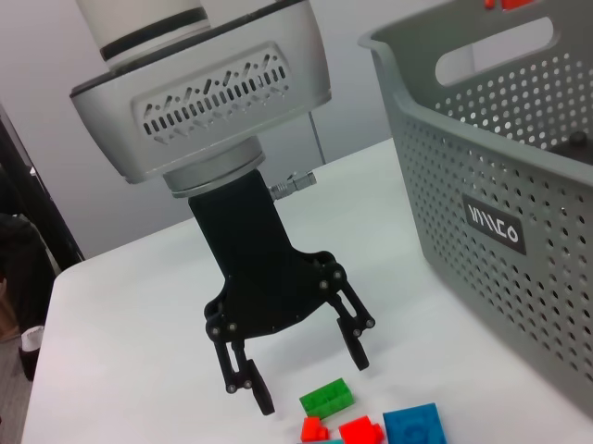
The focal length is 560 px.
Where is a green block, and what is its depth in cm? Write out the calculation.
Pixel: (326, 399)
Edge pixels: (305, 411), (349, 389)
Apparent span = √((349 - 305)² + (411 - 389)²) = 49 px
Real span ≈ 3.1 cm
Distance = focal length × real span / apparent span = 560 × 3.1 / 49 = 35.4 cm
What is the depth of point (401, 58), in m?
0.428
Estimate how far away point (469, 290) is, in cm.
37.7
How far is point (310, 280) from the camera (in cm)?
33.1
